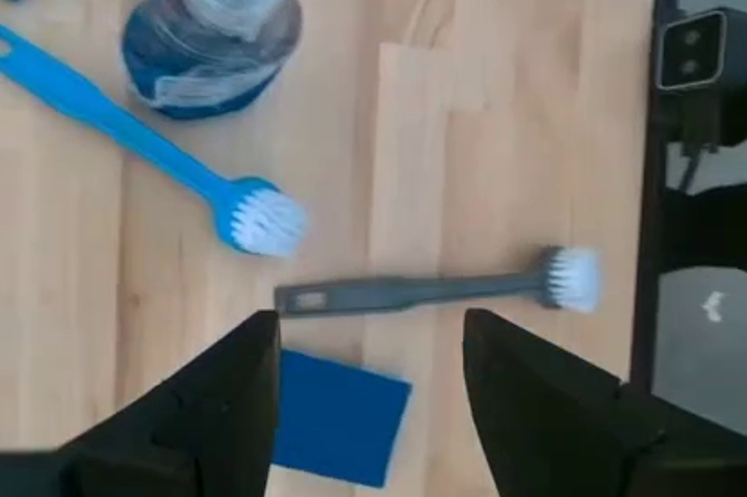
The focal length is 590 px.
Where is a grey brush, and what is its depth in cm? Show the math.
Position in the image: (436, 290)
Edges: (291, 284), (599, 278)
Apparent span = √((599 - 291)² + (284 - 278)²) = 308 px
True span ≈ 18.4 cm
Depth = focal length · true span / apparent span = 590 · 18.4 / 308 = 35.2 cm
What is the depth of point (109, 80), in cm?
30.2
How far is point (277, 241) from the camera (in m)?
0.29
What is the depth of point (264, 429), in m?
0.09
